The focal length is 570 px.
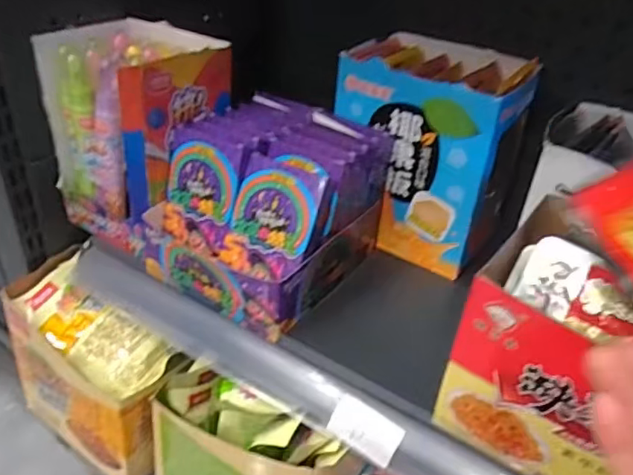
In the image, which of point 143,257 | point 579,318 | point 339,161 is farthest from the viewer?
point 143,257

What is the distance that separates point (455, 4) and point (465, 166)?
210 millimetres

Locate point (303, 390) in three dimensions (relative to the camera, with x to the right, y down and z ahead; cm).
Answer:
(-1.0, 11.6, 43.2)

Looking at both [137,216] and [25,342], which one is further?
[25,342]

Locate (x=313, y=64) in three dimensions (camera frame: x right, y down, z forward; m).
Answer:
(-0.003, -0.206, 0.677)

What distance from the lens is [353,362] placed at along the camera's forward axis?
1.859ft

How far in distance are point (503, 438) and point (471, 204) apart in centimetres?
20.6

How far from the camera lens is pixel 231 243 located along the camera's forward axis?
0.465 meters

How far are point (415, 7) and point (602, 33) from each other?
0.630 feet

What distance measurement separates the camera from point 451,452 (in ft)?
1.279

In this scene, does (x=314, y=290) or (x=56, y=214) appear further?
(x=56, y=214)

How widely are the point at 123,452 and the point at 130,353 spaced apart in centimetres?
9.0

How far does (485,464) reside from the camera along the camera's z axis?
0.382 metres

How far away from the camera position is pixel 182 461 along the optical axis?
1.688 ft

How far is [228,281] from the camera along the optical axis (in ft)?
1.463

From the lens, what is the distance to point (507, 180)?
563 millimetres

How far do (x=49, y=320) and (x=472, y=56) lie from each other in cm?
48.5

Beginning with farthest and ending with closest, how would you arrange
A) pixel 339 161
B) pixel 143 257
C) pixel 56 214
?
pixel 56 214, pixel 143 257, pixel 339 161

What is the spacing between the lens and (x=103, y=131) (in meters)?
0.490

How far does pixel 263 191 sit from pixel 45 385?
1.030 feet

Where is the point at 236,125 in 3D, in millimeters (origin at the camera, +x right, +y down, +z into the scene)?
(-69, -97, 494)

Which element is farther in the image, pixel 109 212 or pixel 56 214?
pixel 56 214

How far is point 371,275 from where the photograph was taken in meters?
0.569
